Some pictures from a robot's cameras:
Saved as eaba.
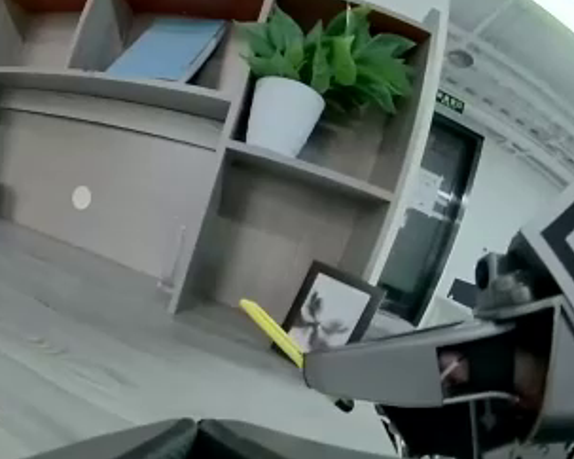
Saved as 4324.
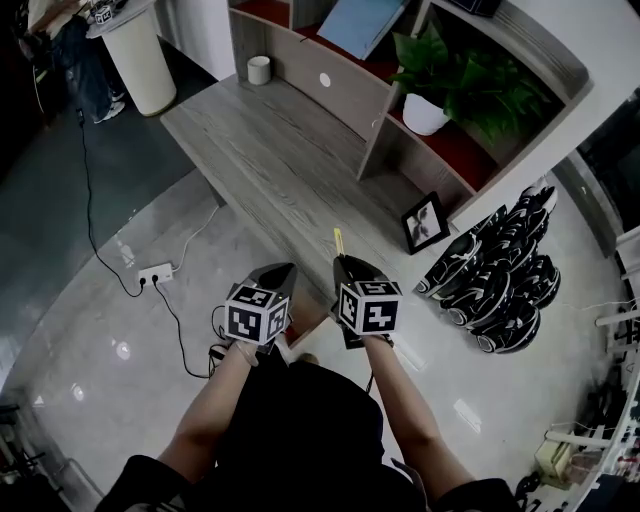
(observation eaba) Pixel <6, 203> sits 482 mm from the camera.
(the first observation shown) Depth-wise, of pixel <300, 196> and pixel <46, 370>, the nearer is pixel <46, 370>.
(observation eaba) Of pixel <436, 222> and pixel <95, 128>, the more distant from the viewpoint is pixel <436, 222>.
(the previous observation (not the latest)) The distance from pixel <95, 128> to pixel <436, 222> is 3599 mm.
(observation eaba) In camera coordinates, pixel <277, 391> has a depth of 315 mm.
